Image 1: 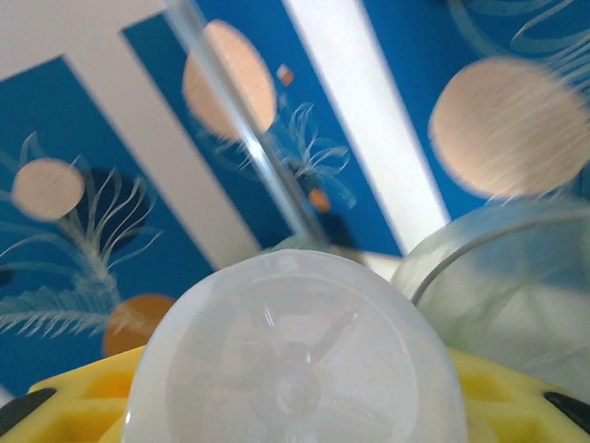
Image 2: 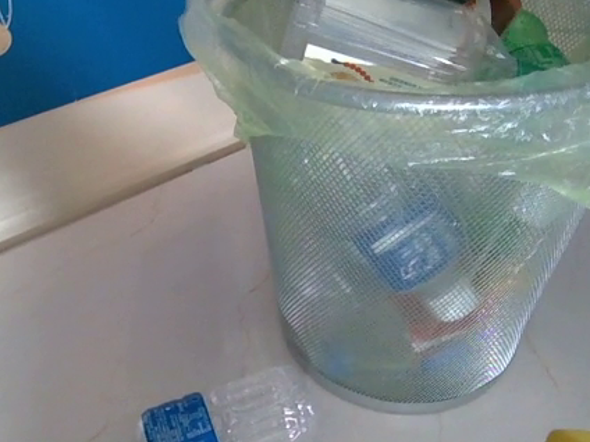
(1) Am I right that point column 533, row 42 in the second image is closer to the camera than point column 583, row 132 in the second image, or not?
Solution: nope
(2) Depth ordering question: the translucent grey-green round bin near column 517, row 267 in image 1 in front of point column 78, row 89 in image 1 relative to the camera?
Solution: yep
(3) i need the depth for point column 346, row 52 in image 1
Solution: 49.7 cm
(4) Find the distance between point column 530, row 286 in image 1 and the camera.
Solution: 39.3 cm
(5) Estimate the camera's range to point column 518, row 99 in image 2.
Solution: 24.5 cm
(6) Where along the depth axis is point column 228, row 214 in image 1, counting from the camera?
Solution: 80.2 cm
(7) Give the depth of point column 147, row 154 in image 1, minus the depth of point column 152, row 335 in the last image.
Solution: 20.4 cm
